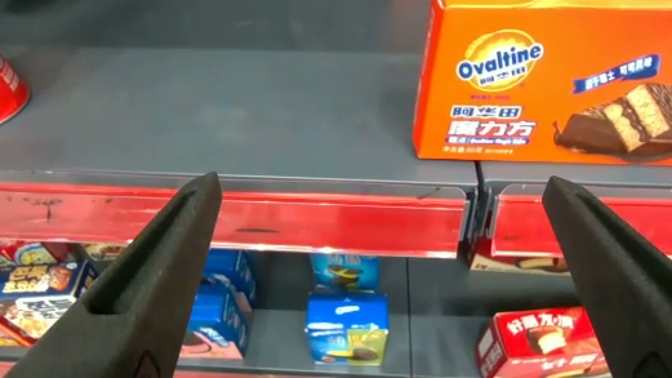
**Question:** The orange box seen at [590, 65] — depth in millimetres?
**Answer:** Around 187 mm.

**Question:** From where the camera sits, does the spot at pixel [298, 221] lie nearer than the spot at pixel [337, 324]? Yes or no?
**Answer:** Yes.

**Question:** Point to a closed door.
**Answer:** Not found.

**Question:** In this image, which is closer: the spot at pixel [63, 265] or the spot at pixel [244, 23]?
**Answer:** The spot at pixel [244, 23].

